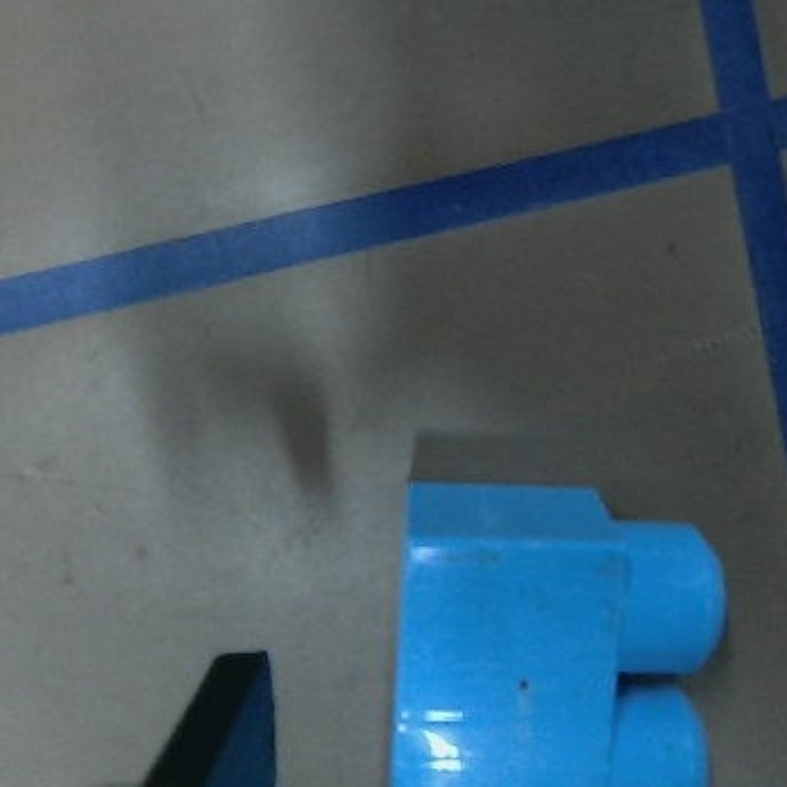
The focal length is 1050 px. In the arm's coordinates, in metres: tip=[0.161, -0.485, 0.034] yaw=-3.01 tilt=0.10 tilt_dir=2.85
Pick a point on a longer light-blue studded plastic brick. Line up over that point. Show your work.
Longer light-blue studded plastic brick: at (511, 674)
Where the gripper would land: (590, 645)
Error right in the picture ≈ -0.013 m
Error up in the picture ≈ -0.004 m
Picture right, in the arm's axes = (cos(yaw), sin(yaw)) = (cos(-3.01), sin(-3.01)) = (-0.991, -0.131)
Picture up, in the arm's axes = (-sin(yaw), cos(yaw)) = (0.131, -0.991)
Move = error right × picture right + error up × picture up = -0.013 × (-0.991, -0.131) + (-0.004) × (0.131, -0.991) = (0.012, 0.006) m
Goal = tip + move = (0.161, -0.485) + (0.012, 0.006) = (0.173, -0.479) m
Length of the move = √(0.012² + 0.006²) = 0.013 m
Lined up already (within 0.02 m)? 0.013 < 0.02, so yes
